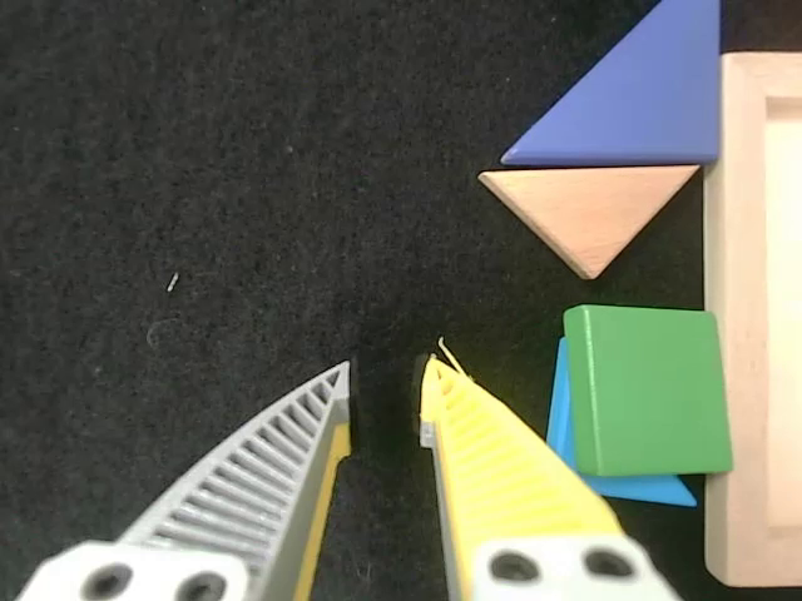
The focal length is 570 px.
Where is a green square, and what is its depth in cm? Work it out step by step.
Position in the image: (645, 390)
Edges: (640, 308), (655, 474)
Size in pixels = sqrt((655 - 640)^2 + (474 - 308)^2) = 167 px
True size ≈ 3.5 cm
Distance from the camera = focal length * true size / size in pixels = 570 * 3.5 / 167 = 11.9 cm
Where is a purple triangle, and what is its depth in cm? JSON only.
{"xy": [640, 100], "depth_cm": 12.8}
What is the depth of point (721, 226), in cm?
12.9
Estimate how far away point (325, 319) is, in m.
0.134
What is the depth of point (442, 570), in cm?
13.5
